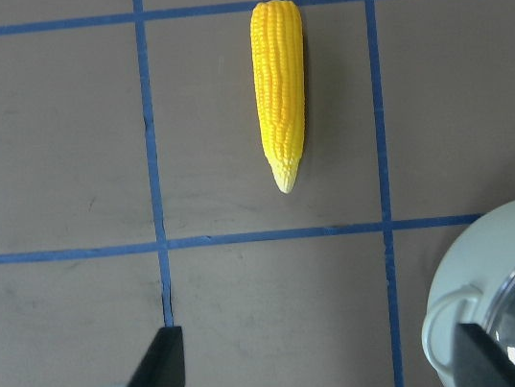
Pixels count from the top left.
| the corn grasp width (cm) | 4.3 |
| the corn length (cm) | 17.1 |
